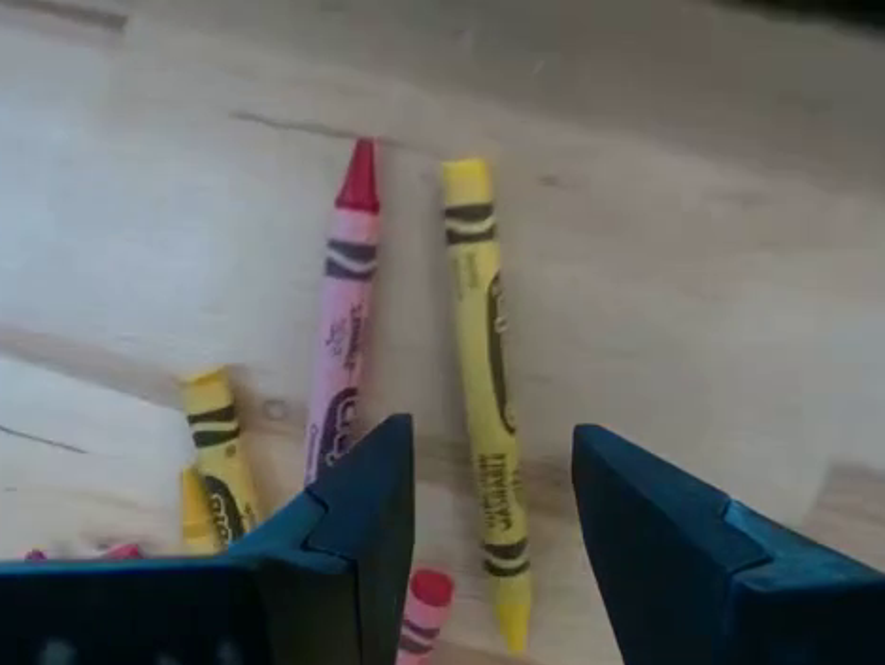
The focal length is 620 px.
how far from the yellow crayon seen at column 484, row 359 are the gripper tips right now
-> 16 mm
